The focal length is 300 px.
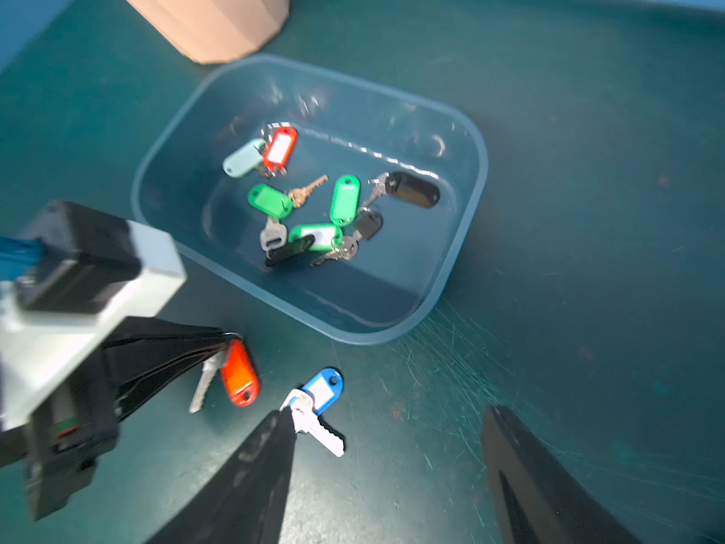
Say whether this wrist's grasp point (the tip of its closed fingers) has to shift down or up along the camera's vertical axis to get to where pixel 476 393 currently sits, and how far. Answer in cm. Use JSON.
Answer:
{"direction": "down", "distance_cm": 3.2}

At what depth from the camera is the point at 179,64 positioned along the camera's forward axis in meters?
0.400

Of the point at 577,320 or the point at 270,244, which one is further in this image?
the point at 270,244

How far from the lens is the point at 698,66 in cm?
26.5

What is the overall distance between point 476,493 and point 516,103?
31.2 centimetres

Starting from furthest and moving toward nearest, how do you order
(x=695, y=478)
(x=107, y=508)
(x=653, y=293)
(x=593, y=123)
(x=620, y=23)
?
1. (x=620, y=23)
2. (x=593, y=123)
3. (x=107, y=508)
4. (x=653, y=293)
5. (x=695, y=478)

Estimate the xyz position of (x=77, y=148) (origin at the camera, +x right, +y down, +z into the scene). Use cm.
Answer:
(-33.6, -13.6, 37.5)

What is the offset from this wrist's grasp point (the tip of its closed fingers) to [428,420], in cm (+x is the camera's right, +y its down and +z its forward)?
(3.7, 5.0, 12.1)

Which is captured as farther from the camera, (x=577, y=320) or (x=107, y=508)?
(x=107, y=508)

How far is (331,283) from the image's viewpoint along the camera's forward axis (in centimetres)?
26.0

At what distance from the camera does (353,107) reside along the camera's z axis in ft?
0.844

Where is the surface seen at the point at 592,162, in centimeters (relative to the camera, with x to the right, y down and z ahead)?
(20.2, -9.0, 25.4)

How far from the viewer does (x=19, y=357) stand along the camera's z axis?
0.463ft

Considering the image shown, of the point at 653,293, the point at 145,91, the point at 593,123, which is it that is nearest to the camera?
the point at 653,293

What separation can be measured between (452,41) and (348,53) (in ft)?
0.395

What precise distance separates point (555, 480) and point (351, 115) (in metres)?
0.268

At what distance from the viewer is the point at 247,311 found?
269 mm

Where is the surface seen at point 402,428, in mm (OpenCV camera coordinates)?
(29, 103, 218)

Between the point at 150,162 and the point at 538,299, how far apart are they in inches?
12.50

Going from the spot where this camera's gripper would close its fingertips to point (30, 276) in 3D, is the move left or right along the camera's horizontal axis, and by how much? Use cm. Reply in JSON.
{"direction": "left", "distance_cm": 14.1}

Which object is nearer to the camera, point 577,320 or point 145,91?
point 577,320

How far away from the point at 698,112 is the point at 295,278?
38.4cm

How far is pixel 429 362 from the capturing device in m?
0.228

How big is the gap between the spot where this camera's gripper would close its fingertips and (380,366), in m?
0.140

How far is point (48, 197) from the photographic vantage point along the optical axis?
357 mm

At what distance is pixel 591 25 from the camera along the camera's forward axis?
302 mm

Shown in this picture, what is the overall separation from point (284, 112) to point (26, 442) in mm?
275
